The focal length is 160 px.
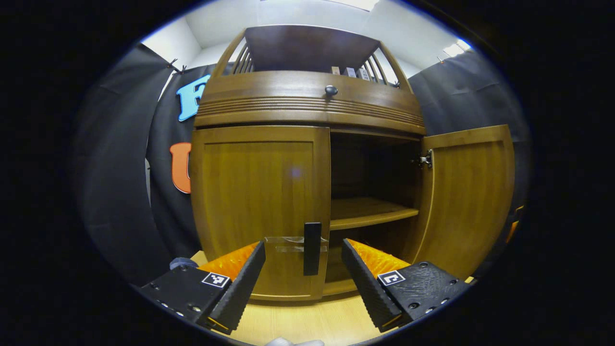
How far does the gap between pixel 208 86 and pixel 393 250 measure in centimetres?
74.4

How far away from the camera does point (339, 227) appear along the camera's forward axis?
274 millimetres

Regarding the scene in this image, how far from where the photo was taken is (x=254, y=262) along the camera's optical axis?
10.6cm

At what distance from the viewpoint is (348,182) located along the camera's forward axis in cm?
61.6

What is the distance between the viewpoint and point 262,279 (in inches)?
10.42

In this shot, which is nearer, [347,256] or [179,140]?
[347,256]

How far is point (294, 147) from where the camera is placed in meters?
0.258

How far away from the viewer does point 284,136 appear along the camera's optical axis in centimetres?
25.4

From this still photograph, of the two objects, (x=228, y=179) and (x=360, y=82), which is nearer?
(x=228, y=179)

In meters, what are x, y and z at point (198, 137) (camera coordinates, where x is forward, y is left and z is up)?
(0.225, 0.197, 0.078)

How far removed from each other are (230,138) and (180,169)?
1.990ft

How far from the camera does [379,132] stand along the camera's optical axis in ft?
0.932

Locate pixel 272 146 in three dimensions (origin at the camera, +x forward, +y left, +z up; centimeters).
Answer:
(25.2, 5.7, 5.4)

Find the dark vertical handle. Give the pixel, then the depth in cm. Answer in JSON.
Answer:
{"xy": [312, 248], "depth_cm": 25.1}

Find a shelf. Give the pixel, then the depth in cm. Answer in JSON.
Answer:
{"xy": [370, 211], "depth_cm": 34.6}

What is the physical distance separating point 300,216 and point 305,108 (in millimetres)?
224

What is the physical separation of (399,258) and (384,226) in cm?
15.3

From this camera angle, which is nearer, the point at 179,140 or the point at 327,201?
the point at 327,201

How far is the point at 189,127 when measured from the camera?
0.599 meters
